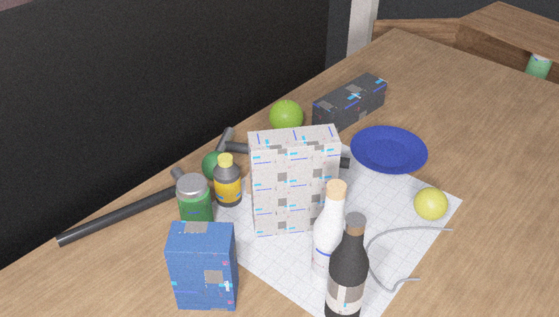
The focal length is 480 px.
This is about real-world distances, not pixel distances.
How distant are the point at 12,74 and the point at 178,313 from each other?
2.077 ft

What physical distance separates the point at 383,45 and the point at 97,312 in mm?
1144

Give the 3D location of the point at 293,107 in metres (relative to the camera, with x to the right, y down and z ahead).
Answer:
(0.032, -0.120, 1.134)

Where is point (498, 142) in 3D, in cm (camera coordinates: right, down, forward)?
(52.7, -3.9, 115.0)

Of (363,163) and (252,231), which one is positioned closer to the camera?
(252,231)

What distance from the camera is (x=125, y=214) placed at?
950 mm

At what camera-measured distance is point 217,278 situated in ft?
2.451

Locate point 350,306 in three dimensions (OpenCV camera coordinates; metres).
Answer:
(0.110, 0.229, 0.742)

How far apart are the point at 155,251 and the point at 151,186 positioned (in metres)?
0.181

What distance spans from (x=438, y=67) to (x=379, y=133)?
1.334 ft

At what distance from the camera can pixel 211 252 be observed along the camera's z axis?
70.7 centimetres

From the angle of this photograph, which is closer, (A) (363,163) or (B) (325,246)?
(B) (325,246)

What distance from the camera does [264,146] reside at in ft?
2.609

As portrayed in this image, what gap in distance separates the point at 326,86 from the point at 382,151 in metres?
0.311

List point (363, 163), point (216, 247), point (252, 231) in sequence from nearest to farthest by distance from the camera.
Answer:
point (216, 247) → point (252, 231) → point (363, 163)

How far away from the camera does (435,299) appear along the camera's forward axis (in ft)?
2.705

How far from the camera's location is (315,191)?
86.9cm

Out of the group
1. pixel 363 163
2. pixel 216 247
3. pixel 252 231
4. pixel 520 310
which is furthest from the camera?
pixel 363 163

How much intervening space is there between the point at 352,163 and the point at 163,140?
63.0 cm

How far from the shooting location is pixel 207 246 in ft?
2.347

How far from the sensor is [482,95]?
51.36 inches

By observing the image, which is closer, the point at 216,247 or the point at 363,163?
the point at 216,247

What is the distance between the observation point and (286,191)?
0.859 metres
